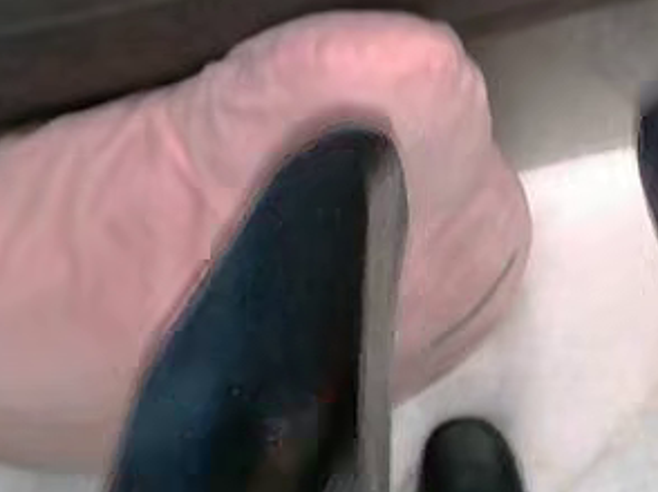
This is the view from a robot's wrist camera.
Which has the larger depth value, the surface at (23, 479) or the surface at (101, 108)?

The surface at (23, 479).

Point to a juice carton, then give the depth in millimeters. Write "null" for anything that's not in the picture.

null

Give me the depth of the pink pillow at pixel (48, 265). Write "null" for anything that's not in the picture.

406 mm.

